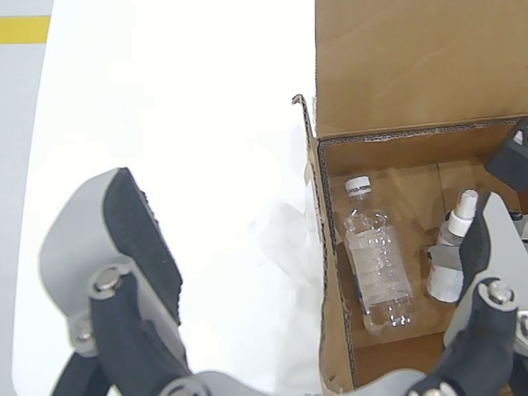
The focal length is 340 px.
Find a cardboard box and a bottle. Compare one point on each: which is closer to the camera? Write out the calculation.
Cardboard box: at (424, 72), depth ≈ 26.0 cm
Bottle: at (370, 238), depth ≈ 39.9 cm
Depths: 26.0 < 39.9
Closer to the camera: cardboard box
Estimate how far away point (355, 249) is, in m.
0.391
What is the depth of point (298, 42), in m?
0.480
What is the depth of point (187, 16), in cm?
47.0
